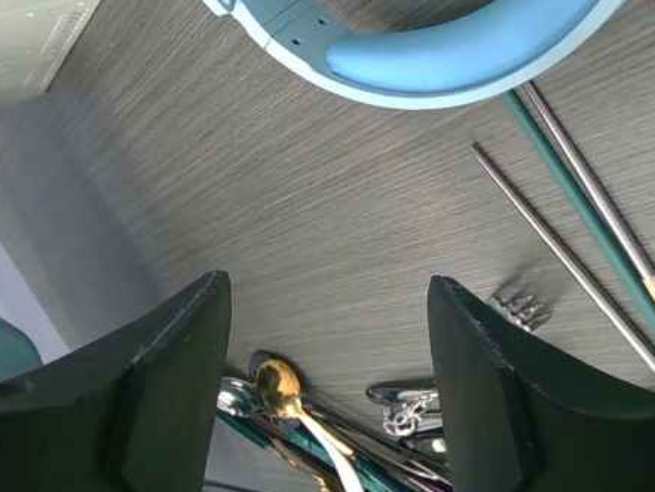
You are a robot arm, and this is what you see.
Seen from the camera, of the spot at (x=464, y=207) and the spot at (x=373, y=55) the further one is the spot at (x=464, y=207).
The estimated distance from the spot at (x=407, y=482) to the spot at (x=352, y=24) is 32.0 centimeters.
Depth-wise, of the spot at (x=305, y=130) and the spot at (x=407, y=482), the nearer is the spot at (x=305, y=130).
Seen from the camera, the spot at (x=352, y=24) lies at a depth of 27.9 centimeters.
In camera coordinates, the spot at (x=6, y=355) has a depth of 42.5 centimeters.
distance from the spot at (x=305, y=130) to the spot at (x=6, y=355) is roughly 27.7 centimeters
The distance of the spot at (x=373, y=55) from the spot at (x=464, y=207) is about 9.7 centimeters.
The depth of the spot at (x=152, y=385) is 8.7 centimeters.
